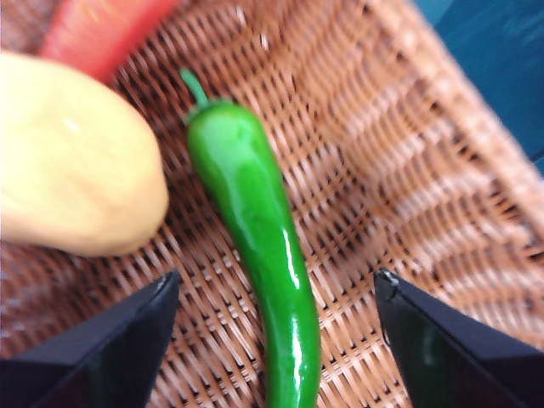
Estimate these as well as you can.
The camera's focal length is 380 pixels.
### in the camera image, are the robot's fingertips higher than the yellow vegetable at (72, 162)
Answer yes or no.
No

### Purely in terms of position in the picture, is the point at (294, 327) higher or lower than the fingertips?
Lower

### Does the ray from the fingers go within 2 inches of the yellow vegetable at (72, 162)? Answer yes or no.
No

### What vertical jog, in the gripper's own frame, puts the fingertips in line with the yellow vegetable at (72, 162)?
4.0 centimeters up

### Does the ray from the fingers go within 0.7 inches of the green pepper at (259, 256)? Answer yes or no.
Yes

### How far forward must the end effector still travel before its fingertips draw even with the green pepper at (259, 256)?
2.0 centimeters

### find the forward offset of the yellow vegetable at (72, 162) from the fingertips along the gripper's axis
0.7 centimeters

